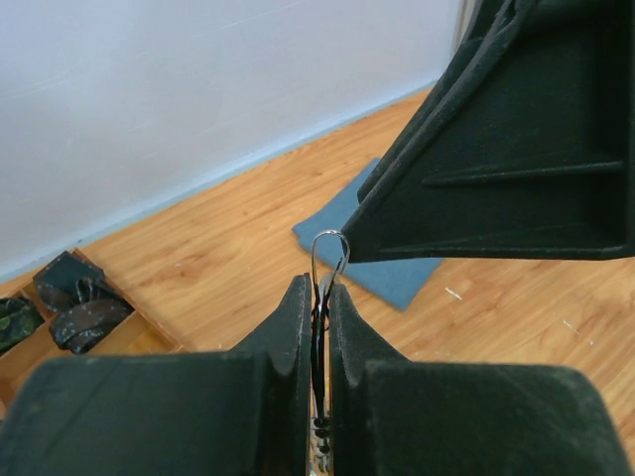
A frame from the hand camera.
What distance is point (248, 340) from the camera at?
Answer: About 8.8 cm.
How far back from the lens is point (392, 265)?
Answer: About 54.5 cm.
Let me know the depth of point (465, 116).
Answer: About 10.5 cm.
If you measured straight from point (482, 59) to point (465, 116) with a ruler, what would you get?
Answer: About 1.5 cm.
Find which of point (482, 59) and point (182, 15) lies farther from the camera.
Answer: Point (182, 15).
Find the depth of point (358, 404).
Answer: About 4.0 cm.
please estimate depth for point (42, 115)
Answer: About 51.9 cm.
